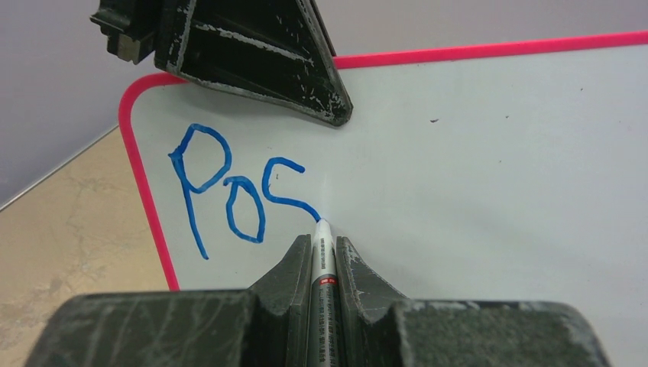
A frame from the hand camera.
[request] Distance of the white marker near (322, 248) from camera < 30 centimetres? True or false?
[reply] True
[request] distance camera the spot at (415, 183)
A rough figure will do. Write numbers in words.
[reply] Eighteen centimetres
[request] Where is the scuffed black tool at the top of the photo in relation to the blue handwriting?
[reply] Above the blue handwriting
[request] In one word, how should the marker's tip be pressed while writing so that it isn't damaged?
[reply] Gently
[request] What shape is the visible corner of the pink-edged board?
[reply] The visible corner of the board is rounded.
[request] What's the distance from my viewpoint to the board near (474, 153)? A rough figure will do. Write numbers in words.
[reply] Eighteen centimetres
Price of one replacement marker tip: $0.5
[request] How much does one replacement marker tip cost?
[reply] One replacement marker tip costs $0.5.
